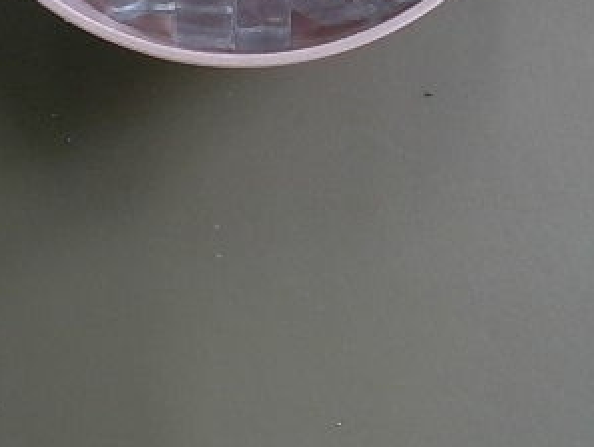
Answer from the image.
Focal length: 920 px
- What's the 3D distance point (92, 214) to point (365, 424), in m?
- 0.134 m.
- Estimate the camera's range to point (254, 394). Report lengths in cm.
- 36.0 cm.
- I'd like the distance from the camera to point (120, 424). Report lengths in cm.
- 35.7 cm.
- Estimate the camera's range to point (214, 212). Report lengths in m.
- 0.360 m.
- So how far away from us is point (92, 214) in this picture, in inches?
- 14.1 in.
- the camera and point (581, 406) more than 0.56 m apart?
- No.
